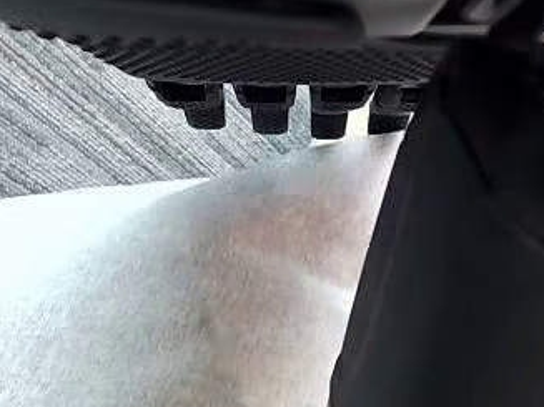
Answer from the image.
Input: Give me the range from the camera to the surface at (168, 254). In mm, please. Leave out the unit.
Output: 147
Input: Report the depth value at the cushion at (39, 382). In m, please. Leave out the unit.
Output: 0.135
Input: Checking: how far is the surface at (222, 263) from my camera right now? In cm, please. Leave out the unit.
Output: 13.8
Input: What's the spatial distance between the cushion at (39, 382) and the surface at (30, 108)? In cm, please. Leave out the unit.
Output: 32.2
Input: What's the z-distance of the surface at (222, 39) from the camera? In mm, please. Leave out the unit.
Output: 61
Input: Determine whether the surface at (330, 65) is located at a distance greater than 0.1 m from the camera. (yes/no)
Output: no
